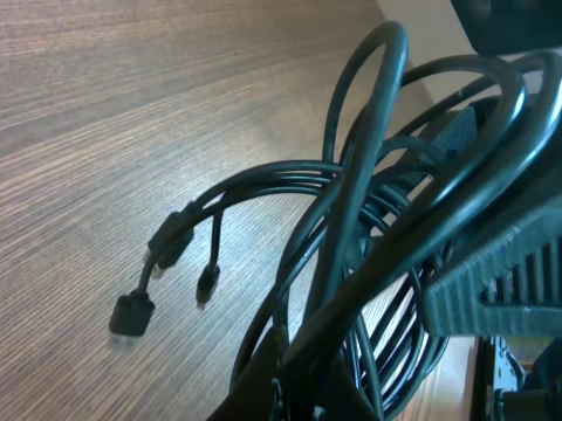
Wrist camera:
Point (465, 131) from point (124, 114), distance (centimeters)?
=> Approx. 22.9 centimeters.
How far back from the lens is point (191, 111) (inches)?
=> Approx. 12.6 inches.
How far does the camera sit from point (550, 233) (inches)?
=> Approx. 3.2 inches.
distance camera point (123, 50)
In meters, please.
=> Approx. 0.295 meters.
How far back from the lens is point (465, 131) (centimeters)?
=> Approx. 14.4 centimeters.
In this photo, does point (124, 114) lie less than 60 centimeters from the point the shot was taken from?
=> Yes.
